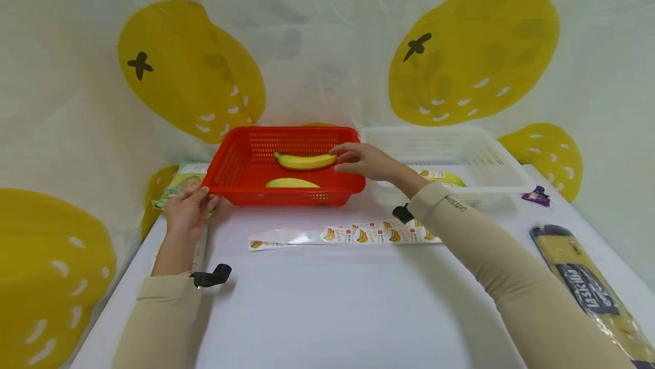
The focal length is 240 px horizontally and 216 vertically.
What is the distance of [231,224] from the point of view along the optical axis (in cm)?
55.1

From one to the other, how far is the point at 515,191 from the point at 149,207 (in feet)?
2.934

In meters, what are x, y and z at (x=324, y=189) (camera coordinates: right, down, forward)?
(0.006, 0.015, 0.593)

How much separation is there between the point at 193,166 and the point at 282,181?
25.2cm

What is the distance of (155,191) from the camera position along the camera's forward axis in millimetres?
608

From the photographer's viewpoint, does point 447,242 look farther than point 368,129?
No

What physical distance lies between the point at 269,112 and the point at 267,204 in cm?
27.2

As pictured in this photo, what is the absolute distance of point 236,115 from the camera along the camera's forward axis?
63.7 cm

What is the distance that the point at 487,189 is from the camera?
1.964 feet

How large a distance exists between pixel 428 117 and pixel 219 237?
24.23 inches

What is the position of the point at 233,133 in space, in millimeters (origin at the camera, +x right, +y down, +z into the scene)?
(-239, -152, 650)

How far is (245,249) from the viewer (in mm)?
510

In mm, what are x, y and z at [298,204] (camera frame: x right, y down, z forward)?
(-56, 56, 576)

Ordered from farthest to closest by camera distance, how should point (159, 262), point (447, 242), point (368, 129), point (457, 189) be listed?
point (368, 129)
point (457, 189)
point (159, 262)
point (447, 242)

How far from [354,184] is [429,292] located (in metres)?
0.299

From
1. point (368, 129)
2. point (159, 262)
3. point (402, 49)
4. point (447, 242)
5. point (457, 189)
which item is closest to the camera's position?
point (447, 242)

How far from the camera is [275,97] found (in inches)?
23.48

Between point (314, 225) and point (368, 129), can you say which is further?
point (368, 129)

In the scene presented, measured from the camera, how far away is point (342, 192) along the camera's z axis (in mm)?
586

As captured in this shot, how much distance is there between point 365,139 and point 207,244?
0.476 meters

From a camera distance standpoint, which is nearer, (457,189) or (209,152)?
(457,189)

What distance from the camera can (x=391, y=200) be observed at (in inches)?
22.85

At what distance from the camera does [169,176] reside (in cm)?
66.6
